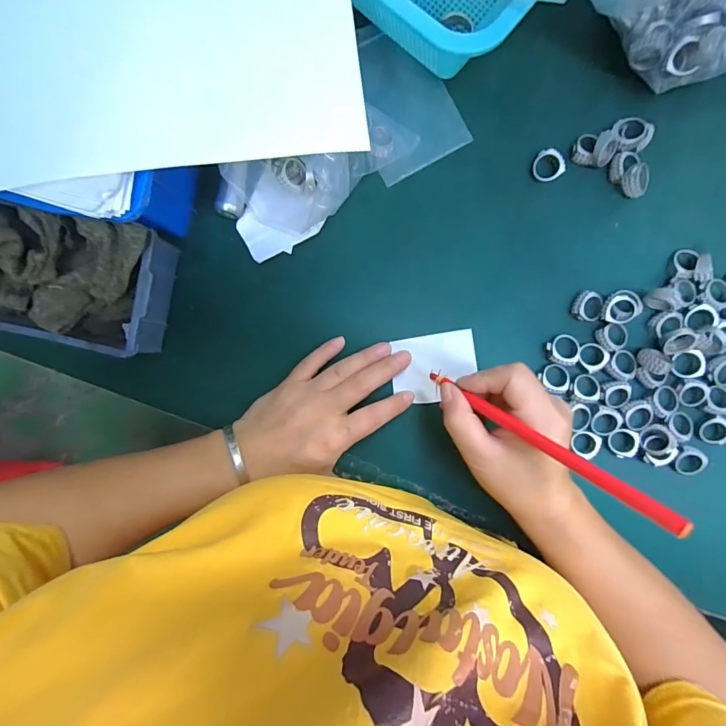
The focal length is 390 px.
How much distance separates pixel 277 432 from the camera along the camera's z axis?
0.292 metres

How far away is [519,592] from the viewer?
203mm

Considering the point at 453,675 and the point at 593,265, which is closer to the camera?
the point at 453,675

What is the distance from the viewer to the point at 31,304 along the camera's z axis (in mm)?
281

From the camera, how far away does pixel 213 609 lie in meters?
0.154

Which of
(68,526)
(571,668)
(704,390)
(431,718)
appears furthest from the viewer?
(704,390)

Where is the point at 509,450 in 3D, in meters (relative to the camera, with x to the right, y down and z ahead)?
(0.093, 0.055, 0.243)

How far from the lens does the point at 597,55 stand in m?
0.313

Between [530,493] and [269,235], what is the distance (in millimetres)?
270

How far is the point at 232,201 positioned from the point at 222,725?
0.308 metres

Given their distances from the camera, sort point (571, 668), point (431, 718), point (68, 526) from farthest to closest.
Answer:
point (68, 526) → point (571, 668) → point (431, 718)

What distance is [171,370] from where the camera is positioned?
13.16 inches

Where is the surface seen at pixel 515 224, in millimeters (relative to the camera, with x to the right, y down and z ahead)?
(125, -114, 317)

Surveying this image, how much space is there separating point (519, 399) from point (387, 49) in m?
0.299

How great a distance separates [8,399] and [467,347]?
1.394 m

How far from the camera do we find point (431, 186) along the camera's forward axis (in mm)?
320

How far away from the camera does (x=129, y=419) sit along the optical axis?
3.537ft

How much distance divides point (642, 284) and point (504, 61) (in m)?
0.215

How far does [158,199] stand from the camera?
266 millimetres

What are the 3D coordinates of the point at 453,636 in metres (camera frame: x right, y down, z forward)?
(0.038, 0.116, 0.163)

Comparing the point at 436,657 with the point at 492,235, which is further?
the point at 492,235

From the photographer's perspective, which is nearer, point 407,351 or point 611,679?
point 611,679

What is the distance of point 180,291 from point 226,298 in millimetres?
39
